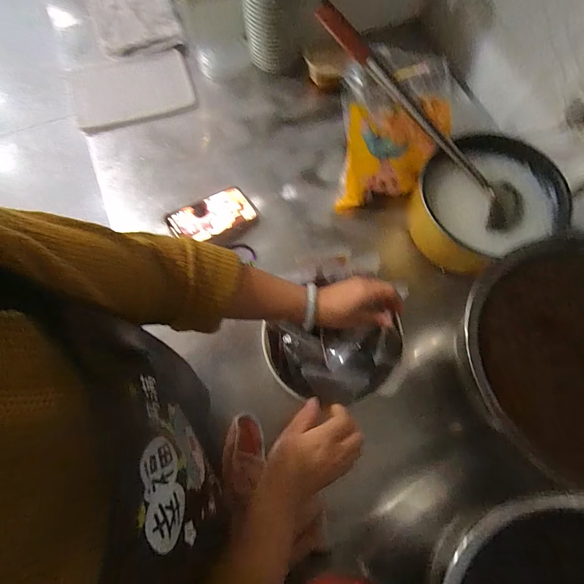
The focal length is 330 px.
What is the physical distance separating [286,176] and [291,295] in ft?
1.197

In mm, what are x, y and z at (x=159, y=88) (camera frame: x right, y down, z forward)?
(-317, -488, 793)

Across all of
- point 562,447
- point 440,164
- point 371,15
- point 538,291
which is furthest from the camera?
point 371,15

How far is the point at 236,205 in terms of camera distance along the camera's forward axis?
24.49 inches

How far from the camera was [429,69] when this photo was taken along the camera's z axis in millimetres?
497

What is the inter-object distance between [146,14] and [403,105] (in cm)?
69.2

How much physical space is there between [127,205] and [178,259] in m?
0.402

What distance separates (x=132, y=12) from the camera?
80.3cm

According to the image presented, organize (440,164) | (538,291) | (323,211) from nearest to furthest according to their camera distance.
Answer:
1. (538,291)
2. (440,164)
3. (323,211)

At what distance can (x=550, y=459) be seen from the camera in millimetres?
395

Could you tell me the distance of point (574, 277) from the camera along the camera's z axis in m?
0.444

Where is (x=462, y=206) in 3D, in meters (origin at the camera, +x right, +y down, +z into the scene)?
(0.270, -0.135, 0.533)

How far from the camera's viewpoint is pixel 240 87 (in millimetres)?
730

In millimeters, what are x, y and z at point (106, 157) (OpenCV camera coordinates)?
(-370, -269, 660)

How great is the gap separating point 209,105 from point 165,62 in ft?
0.423

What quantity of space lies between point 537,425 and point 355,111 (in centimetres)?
51.8

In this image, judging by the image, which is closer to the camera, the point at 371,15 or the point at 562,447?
the point at 562,447

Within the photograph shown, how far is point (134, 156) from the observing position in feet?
2.211

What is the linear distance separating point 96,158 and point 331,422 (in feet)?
2.153

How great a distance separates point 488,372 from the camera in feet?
1.395

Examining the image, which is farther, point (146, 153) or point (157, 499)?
point (146, 153)

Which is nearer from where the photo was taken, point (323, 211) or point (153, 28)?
point (323, 211)

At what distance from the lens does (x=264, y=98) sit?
2.395ft
